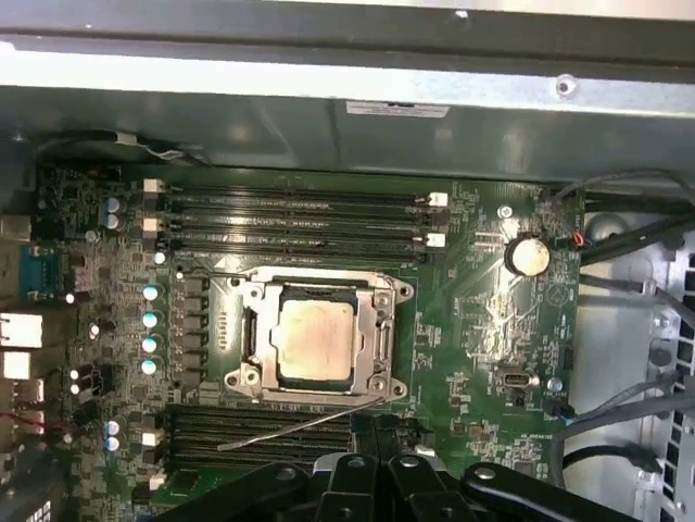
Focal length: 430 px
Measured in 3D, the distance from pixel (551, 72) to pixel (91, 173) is 0.237 meters.
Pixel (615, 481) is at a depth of 0.257 meters.
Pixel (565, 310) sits 0.238 meters from the camera.
